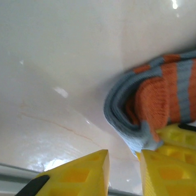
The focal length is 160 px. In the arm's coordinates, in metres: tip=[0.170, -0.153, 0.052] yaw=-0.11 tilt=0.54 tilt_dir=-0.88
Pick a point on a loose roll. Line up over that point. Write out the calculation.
Loose roll: at (148, 108)
Spot straight below the gripper: (108, 123)
Gap right in the image ≈ 0.028 m
Gap up in the image ≈ 0.006 m
Image right, in the arm's axes = (cos(yaw), sin(yaw)) = (cos(-0.11), sin(-0.11)) = (0.994, -0.110)
Image up, in the arm's axes = (-sin(yaw), cos(yaw)) = (0.110, 0.994)
Move = gap right · image right + gap up · image up = 0.028 · (0.994, -0.110) + 0.006 · (0.110, 0.994) = (0.028, 0.003) m
Target = tip + move = (0.170, -0.153) + (0.028, 0.003) = (0.198, -0.150) m
Distance to move = √(0.028² + 0.003²) = 0.028 m
Lined up before the move (within 0.02 m)? 0.028 ≥ 0.02, so no
